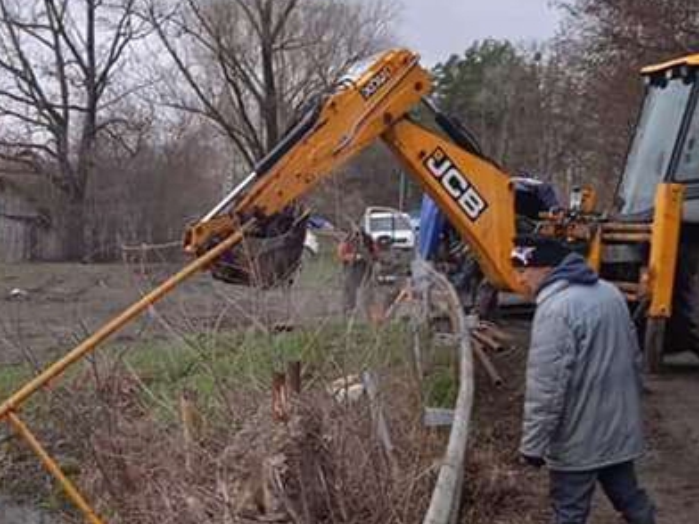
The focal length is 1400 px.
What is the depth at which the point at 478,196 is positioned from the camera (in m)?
11.8

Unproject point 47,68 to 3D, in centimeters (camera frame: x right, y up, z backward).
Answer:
(-1214, 782, -5609)

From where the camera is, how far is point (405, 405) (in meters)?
9.18

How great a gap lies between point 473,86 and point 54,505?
6505cm

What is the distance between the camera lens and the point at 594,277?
21.1 ft

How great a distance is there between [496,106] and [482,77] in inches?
385

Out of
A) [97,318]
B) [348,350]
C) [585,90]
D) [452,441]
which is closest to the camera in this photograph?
[452,441]

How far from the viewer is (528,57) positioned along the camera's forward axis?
69.3 metres

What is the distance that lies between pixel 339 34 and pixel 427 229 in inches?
1650

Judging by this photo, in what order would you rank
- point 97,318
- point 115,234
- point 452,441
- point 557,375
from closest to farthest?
point 557,375 < point 452,441 < point 97,318 < point 115,234

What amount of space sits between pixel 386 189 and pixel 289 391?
61.5 feet

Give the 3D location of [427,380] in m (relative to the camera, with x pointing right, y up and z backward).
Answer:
(0.58, -0.90, -10.77)

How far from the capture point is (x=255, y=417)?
24.6 ft

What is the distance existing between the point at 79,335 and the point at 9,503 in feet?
6.51

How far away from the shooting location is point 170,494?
26.2 feet

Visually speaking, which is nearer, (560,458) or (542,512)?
(560,458)

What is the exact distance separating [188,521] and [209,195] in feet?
156

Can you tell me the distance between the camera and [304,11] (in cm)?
5633

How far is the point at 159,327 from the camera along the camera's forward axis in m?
10.1

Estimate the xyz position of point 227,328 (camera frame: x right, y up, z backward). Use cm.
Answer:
(-88, -48, -1012)

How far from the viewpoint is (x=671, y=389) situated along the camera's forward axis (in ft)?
39.2

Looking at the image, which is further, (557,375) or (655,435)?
(655,435)

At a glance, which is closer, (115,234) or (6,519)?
(6,519)
